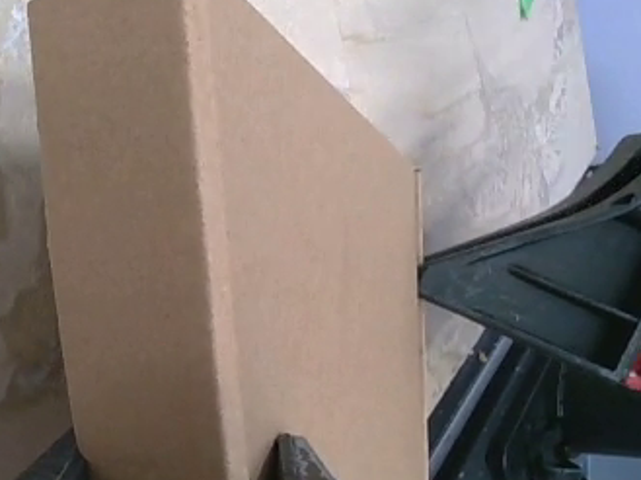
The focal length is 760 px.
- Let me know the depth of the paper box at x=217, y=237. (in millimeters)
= 112
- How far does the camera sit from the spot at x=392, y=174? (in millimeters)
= 267
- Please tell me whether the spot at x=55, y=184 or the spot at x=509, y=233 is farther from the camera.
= spot at x=509, y=233
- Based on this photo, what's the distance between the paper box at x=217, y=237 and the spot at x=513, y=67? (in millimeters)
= 418
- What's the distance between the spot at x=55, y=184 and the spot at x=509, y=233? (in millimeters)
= 220
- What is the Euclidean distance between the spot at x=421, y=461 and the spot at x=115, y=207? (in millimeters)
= 233
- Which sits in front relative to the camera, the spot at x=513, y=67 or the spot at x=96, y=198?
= spot at x=96, y=198
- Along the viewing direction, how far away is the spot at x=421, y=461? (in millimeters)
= 312
